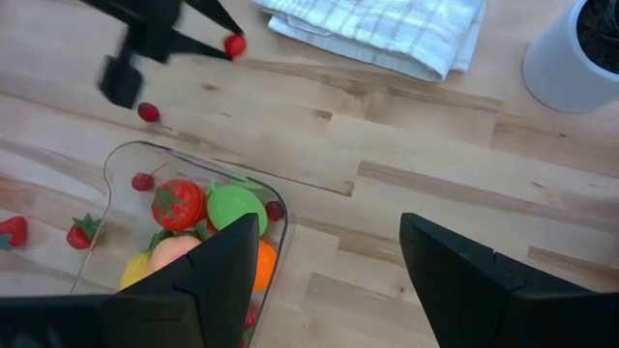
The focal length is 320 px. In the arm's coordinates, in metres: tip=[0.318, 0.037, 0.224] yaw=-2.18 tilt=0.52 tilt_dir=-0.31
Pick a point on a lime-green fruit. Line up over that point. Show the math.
Lime-green fruit: pixel (233, 201)
Spot straight below the gripper: (353, 220)
Offset right in the picture: about -0.116 m
Offset up in the picture: about 0.018 m
Picture right, in the arm's axes = (cos(yaw), sin(yaw)) = (cos(-2.18), sin(-2.18)) = (-0.572, -0.820)
Picture up, in the arm's axes = (-sin(yaw), cos(yaw)) = (0.820, -0.572)
Move = offset right * picture right + offset up * picture up = -0.116 * (-0.572, -0.820) + 0.018 * (0.820, -0.572) = (0.081, 0.085) m
Target = tip + move = (0.318, 0.037) + (0.081, 0.085) = (0.399, 0.122) m
Distance to move = sqrt(0.081^2 + 0.085^2) = 0.117 m
Lined up already (within 0.02 m)? 0.117 >= 0.02, so no
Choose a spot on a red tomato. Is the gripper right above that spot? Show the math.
Red tomato: pixel (179, 203)
Spot straight below the gripper: (353, 220)
Offset right in the picture: about -0.169 m
Offset up in the picture: about 0.015 m
Picture right, in the arm's axes = (cos(yaw), sin(yaw)) = (cos(-2.18), sin(-2.18)) = (-0.572, -0.820)
Picture up, in the arm's axes = (-sin(yaw), cos(yaw)) = (0.820, -0.572)
Move = offset right * picture right + offset up * picture up = -0.169 * (-0.572, -0.820) + 0.015 * (0.820, -0.572) = (0.109, 0.130) m
Target = tip + move = (0.318, 0.037) + (0.109, 0.130) = (0.427, 0.167) m
Distance to move = sqrt(0.109^2 + 0.130^2) = 0.170 m
Lined up (within 0.02 m)? 0.170 >= 0.02, so no
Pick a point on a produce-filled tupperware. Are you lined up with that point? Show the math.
Produce-filled tupperware: pixel (130, 231)
Spot straight below the gripper: (353, 220)
Offset right in the picture: about -0.260 m
Offset up in the picture: about -0.015 m
Picture right, in the arm's axes = (cos(yaw), sin(yaw)) = (cos(-2.18), sin(-2.18)) = (-0.572, -0.820)
Picture up, in the arm's axes = (-sin(yaw), cos(yaw)) = (0.820, -0.572)
Move = offset right * picture right + offset up * picture up = -0.260 * (-0.572, -0.820) + (-0.015) * (0.820, -0.572) = (0.136, 0.222) m
Target = tip + move = (0.318, 0.037) + (0.136, 0.222) = (0.454, 0.259) m
Distance to move = sqrt(0.136^2 + 0.222^2) = 0.260 m
Lined up (within 0.02 m)? 0.260 >= 0.02, so no
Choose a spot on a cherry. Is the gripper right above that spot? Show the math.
Cherry: pixel (274, 207)
Spot straight below the gripper: (353, 220)
Offset right in the picture: about -0.085 m
Offset up in the picture: about 0.013 m
Picture right, in the arm's axes = (cos(yaw), sin(yaw)) = (cos(-2.18), sin(-2.18)) = (-0.572, -0.820)
Picture up, in the arm's axes = (-sin(yaw), cos(yaw)) = (0.820, -0.572)
Move = offset right * picture right + offset up * picture up = -0.085 * (-0.572, -0.820) + 0.013 * (0.820, -0.572) = (0.059, 0.062) m
Target = tip + move = (0.318, 0.037) + (0.059, 0.062) = (0.377, 0.099) m
Distance to move = sqrt(0.059^2 + 0.062^2) = 0.086 m
Lined up (within 0.02 m)? 0.086 >= 0.02, so no
